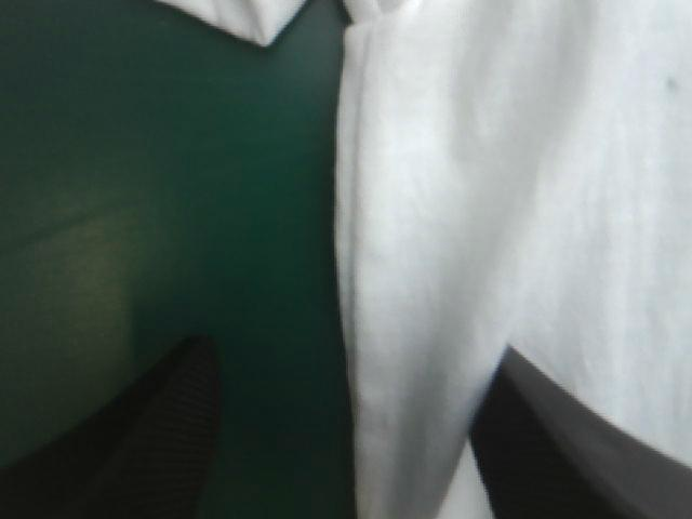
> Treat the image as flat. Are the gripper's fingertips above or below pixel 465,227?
below
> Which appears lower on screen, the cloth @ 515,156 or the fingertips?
the fingertips
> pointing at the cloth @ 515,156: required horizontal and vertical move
right: 3.6 cm, up: 4.6 cm
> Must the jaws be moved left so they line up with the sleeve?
yes
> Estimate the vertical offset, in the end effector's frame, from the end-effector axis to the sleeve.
up: 7.4 cm
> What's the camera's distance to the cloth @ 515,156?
11.6 cm
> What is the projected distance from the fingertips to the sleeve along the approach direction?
1.6 cm
